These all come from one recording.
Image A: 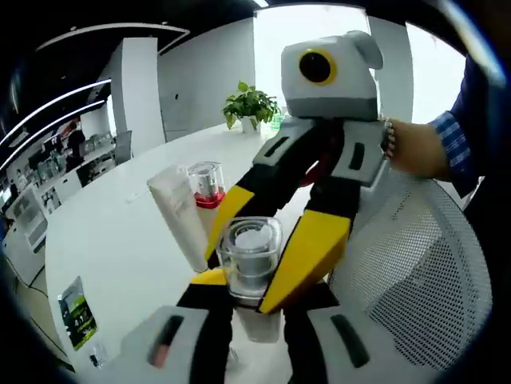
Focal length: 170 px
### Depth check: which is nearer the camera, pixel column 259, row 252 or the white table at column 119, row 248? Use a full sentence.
Comparing how far pixel column 259, row 252 and the white table at column 119, row 248 are from the camera, the nearer is pixel column 259, row 252.

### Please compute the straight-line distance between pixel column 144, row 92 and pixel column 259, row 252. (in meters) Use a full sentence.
From pixel column 144, row 92 to pixel column 259, row 252 it is 3.265 metres.

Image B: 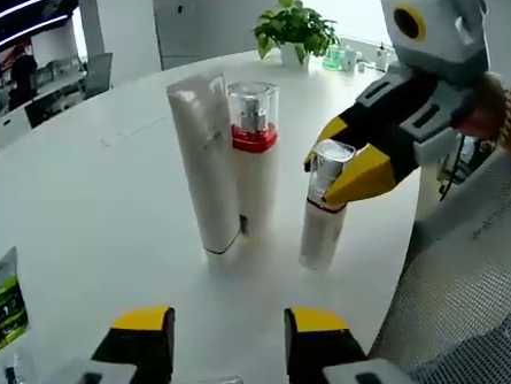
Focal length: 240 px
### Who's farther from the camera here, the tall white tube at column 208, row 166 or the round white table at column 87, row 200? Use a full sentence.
Of the tall white tube at column 208, row 166 and the round white table at column 87, row 200, the one sitting further away is the round white table.

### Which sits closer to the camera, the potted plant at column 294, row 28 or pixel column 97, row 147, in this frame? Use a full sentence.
Of pixel column 97, row 147 and the potted plant at column 294, row 28, the one nearer the lens is pixel column 97, row 147.

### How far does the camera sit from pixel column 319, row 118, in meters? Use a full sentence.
Along the camera's viewing axis, pixel column 319, row 118 is 0.546 metres out.

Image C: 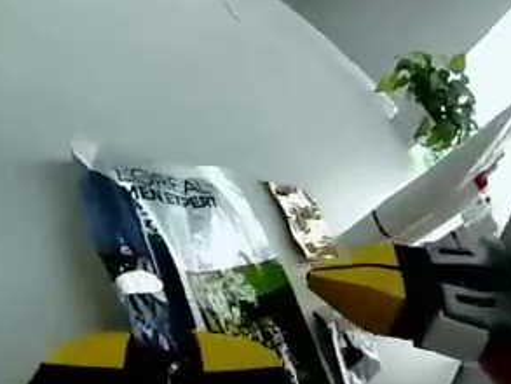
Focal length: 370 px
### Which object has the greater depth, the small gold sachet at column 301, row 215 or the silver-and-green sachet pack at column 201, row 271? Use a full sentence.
Of the small gold sachet at column 301, row 215 and the silver-and-green sachet pack at column 201, row 271, the more remote from the camera is the small gold sachet.

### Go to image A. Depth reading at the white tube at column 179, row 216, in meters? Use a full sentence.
The distance between the lens and the white tube at column 179, row 216 is 0.167 metres.

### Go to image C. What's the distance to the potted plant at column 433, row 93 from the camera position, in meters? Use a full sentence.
The potted plant at column 433, row 93 has a depth from the camera of 1.113 metres.

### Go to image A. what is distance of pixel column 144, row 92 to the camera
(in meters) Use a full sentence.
Relative to the camera, pixel column 144, row 92 sits at a depth of 2.031 metres.

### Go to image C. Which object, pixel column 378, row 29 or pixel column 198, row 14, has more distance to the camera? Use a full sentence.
Of pixel column 378, row 29 and pixel column 198, row 14, the camera is farther from pixel column 378, row 29.

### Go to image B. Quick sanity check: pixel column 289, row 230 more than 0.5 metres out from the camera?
No.

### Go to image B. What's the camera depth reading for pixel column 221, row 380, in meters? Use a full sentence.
The camera is separated from pixel column 221, row 380 by 0.135 metres.

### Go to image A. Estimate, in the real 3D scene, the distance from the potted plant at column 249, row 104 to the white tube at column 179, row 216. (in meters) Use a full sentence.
A string stretched from the potted plant at column 249, row 104 to the white tube at column 179, row 216 would measure 1.002 metres.

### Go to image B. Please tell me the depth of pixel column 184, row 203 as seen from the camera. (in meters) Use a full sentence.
Judging by eye, pixel column 184, row 203 is 0.318 metres from the camera.

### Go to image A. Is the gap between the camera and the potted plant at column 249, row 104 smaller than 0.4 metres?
No.

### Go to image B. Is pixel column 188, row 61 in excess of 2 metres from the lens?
Yes.

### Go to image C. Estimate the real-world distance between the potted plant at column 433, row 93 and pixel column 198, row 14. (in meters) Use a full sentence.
The actual distance between the potted plant at column 433, row 93 and pixel column 198, row 14 is close to 0.993 metres.

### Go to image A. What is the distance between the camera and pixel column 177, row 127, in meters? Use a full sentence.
The estimated depth of pixel column 177, row 127 from the camera is 3.294 metres.

